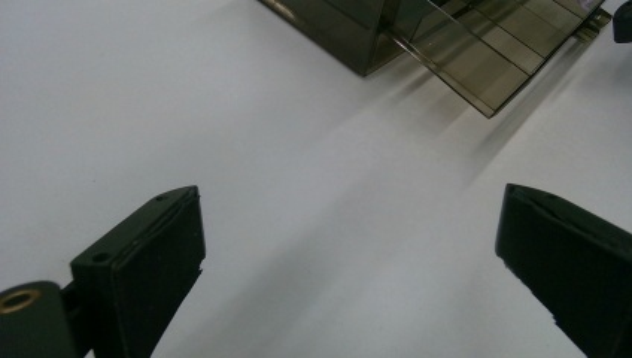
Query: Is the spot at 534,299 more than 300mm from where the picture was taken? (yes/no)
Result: No.
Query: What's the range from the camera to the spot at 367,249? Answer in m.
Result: 0.160
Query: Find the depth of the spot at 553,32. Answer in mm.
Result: 277
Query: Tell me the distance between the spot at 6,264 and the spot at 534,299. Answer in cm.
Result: 24.2
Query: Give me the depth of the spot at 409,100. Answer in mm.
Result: 218
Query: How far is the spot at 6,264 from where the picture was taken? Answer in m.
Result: 0.141
